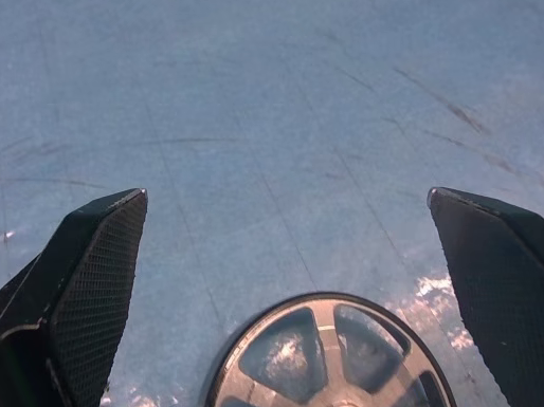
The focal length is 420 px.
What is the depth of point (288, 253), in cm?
19.1
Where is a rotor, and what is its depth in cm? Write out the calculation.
Position in the image: (329, 356)
Endpoints: (224, 349), (428, 349)
Apparent span = 428 - 224 = 204 px
True span: about 7.7 cm
Depth = focal length * true span / apparent span = 420 * 7.7 / 204 = 15.9 cm
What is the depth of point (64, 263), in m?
0.067
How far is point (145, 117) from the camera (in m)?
0.231
